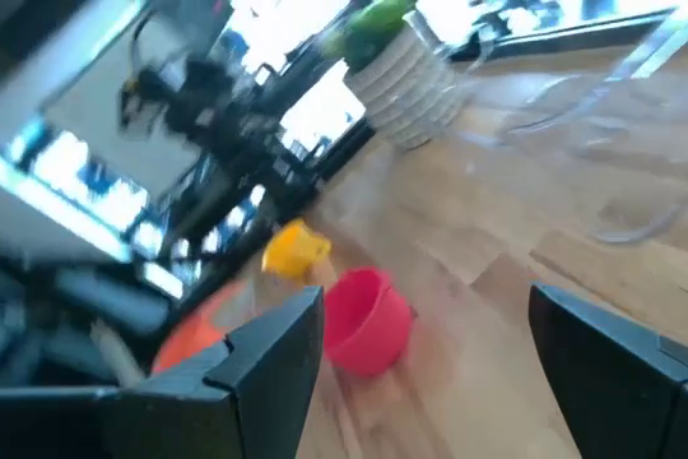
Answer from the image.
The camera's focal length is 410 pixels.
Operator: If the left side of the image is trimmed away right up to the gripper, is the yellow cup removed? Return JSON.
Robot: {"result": "yes"}
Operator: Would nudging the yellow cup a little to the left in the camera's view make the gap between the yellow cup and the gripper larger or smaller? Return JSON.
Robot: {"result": "larger"}
